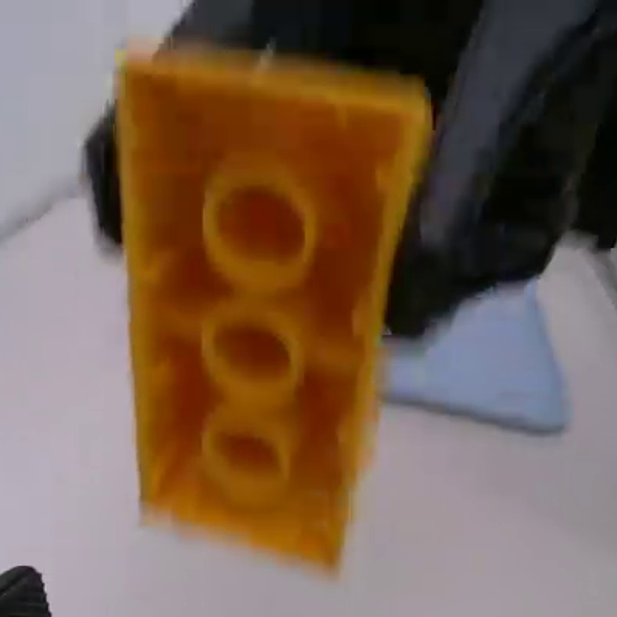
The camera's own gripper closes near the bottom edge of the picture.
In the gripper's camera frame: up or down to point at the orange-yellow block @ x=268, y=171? Up.
